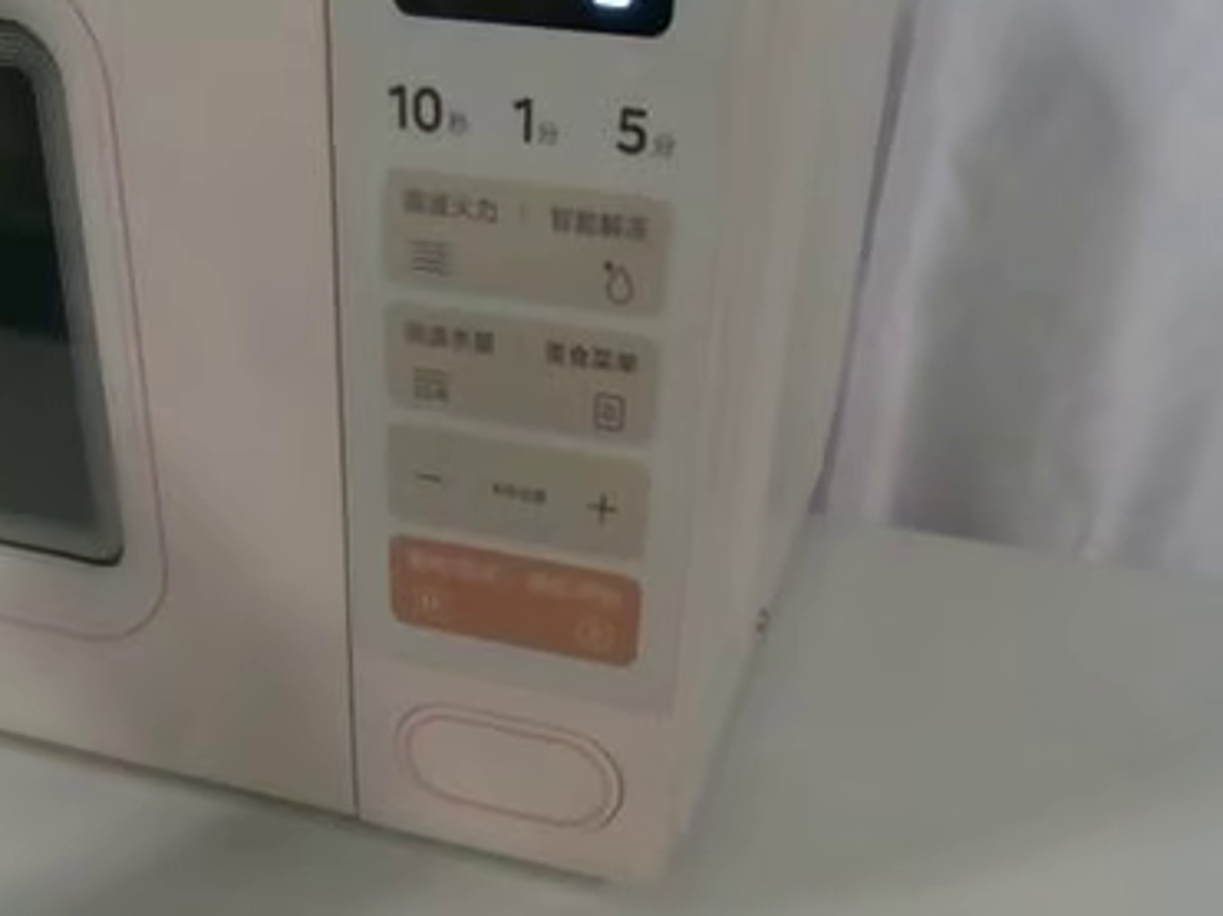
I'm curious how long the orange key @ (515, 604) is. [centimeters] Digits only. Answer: 5.8
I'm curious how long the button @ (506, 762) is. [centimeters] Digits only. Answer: 5.7
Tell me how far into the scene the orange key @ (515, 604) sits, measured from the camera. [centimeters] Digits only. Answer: 29.2
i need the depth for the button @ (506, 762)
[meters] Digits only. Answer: 0.315
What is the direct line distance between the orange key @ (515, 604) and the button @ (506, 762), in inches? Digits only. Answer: 1.8
